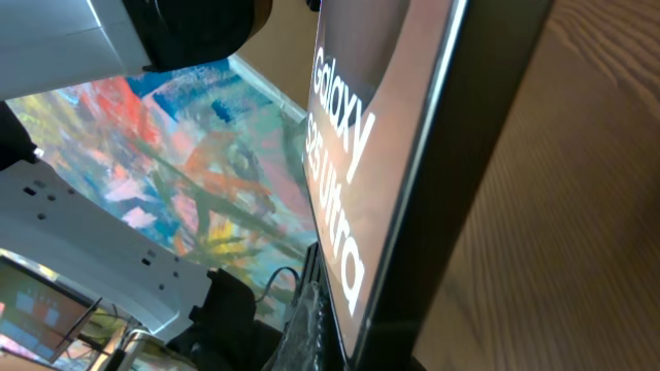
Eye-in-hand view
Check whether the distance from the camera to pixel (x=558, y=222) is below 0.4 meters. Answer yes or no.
Yes
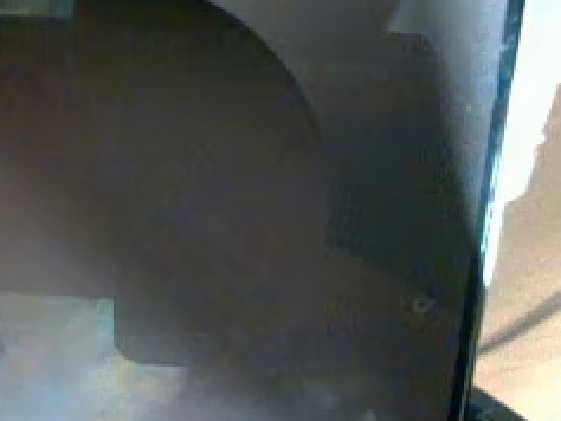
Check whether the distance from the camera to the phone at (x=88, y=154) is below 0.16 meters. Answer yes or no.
Yes
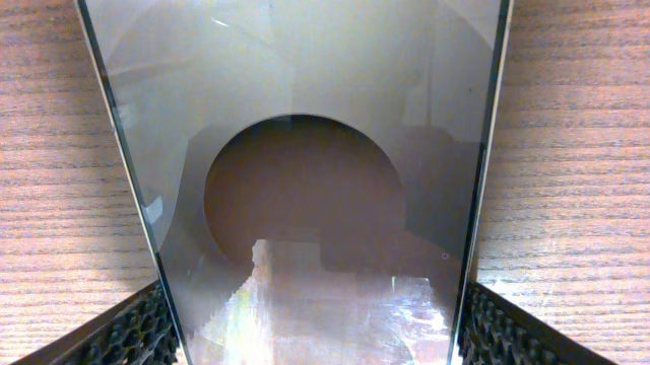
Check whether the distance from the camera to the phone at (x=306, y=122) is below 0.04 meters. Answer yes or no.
No
